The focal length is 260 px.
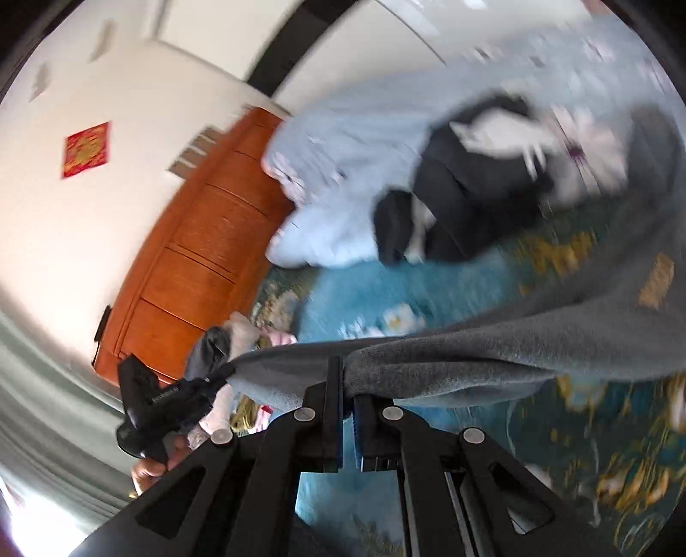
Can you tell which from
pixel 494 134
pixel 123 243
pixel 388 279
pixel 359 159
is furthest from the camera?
pixel 123 243

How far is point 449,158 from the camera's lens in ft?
1.259

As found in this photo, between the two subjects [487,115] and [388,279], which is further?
[388,279]

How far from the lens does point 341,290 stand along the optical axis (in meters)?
0.672

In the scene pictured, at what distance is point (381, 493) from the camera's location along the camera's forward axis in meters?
0.304

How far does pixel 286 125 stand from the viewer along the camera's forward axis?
104.8cm

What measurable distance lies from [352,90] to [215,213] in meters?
0.841

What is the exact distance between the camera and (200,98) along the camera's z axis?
1.230 meters

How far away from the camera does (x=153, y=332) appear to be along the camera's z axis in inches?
36.91

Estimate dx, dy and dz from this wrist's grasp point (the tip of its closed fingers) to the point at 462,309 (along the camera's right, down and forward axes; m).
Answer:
(0.182, -0.013, 0.241)

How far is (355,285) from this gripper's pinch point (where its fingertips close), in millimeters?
511

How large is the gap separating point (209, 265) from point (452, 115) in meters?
1.108

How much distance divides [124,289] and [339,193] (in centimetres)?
105.0

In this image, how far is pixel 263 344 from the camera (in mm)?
693

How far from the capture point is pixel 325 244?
72.2 cm

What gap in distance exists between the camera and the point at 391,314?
0.493 metres

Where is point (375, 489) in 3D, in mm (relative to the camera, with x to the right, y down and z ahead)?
(50, 294, 314)

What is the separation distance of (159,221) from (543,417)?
57.24 inches

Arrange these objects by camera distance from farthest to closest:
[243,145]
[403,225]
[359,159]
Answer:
[243,145] → [359,159] → [403,225]

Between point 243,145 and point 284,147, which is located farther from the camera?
point 243,145

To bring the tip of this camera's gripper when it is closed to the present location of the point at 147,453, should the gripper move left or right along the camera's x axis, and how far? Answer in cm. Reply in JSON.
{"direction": "left", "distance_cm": 21.6}

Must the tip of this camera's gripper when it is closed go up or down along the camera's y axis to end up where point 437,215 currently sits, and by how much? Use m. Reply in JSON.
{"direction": "up", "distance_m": 0.170}

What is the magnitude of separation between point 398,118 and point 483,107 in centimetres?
43.0

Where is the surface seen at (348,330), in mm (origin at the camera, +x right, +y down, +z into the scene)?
(14, 79, 577)

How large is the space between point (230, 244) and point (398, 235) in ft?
3.142

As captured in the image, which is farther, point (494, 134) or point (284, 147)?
point (284, 147)

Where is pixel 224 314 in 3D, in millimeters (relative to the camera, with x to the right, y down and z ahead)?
(-541, 91, 1125)
